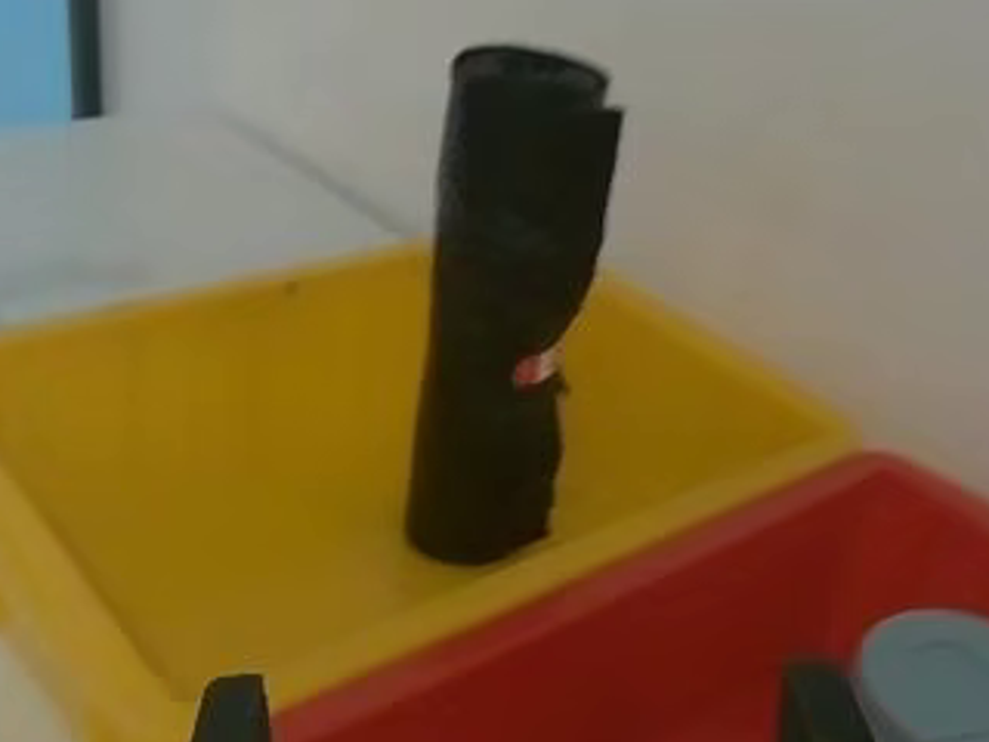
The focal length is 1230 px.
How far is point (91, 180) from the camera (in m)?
0.653
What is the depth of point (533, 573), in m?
0.302
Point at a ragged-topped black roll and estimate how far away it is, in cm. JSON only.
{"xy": [533, 128], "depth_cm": 32.1}
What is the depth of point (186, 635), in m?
0.368
